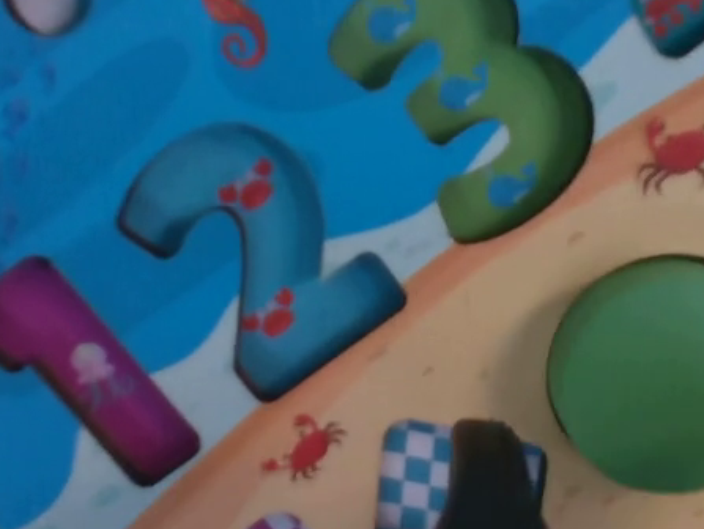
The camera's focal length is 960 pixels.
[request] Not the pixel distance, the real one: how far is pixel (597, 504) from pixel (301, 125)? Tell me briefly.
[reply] Roughly 7.4 centimetres in a straight line.
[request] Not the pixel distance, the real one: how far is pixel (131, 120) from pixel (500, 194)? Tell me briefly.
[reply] Roughly 5.4 centimetres in a straight line.
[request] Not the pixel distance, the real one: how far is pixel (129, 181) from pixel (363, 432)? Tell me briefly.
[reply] Roughly 5.1 centimetres in a straight line.
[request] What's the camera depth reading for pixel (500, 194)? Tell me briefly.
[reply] Approximately 14.0 centimetres.
